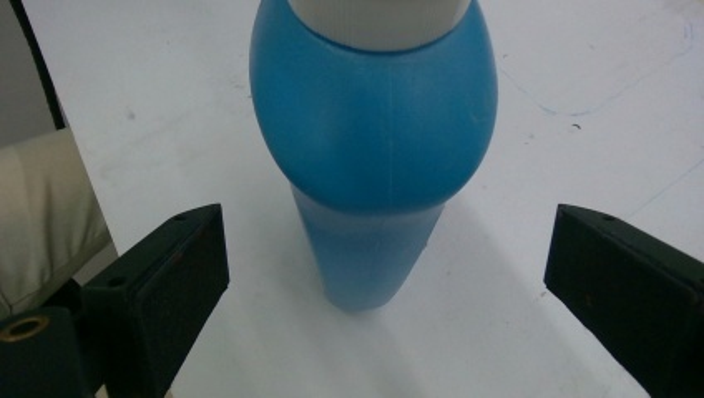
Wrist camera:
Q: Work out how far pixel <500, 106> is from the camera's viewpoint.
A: 0.267m
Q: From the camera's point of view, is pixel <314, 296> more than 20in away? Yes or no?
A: no
